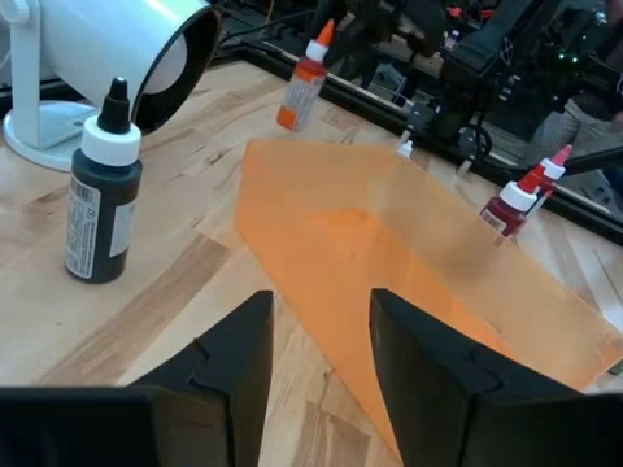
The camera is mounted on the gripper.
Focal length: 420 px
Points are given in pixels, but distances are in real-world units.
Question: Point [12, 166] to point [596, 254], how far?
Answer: 28.5 inches

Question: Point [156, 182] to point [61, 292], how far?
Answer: 5.7 inches

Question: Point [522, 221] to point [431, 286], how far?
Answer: 4.0 inches

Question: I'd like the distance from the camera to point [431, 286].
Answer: 15.3 inches

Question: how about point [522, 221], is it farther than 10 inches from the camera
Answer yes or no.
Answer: yes

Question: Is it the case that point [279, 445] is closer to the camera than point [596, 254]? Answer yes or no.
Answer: yes

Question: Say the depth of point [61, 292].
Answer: 9.2 inches

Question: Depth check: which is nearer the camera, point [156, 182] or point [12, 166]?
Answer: point [12, 166]

